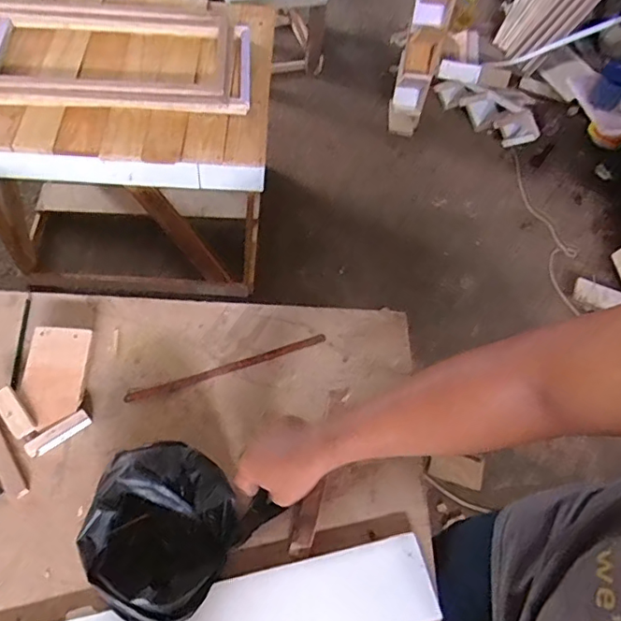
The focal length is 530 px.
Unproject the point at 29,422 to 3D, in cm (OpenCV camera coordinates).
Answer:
(-37.6, 15.0, 68.4)

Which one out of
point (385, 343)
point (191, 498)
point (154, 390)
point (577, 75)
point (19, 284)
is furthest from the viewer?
point (577, 75)

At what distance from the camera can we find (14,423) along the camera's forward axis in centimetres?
67.8

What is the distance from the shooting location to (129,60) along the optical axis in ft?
4.615

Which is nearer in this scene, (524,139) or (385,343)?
(385,343)

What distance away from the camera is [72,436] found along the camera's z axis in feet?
2.306

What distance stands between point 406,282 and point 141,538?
158.0 cm

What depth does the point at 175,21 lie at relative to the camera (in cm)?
142.8

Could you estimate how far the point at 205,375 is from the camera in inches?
30.21

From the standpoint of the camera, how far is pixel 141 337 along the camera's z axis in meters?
0.799

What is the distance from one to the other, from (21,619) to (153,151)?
97.0cm

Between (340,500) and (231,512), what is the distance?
0.487 ft

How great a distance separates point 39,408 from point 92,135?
2.622 ft

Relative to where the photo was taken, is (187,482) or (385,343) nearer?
(187,482)

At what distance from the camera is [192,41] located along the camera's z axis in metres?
1.381

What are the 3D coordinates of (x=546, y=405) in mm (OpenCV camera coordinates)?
(181, 73, 408)

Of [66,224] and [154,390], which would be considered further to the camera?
[66,224]

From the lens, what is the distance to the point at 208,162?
1.229 metres

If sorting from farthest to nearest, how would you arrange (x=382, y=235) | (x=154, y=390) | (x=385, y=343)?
(x=382, y=235) → (x=385, y=343) → (x=154, y=390)

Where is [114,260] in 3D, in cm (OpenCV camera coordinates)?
(-67.7, -17.1, 180.1)

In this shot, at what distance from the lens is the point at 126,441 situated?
0.698 meters

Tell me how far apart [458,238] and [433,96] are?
0.644 metres

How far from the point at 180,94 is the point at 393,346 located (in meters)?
0.853
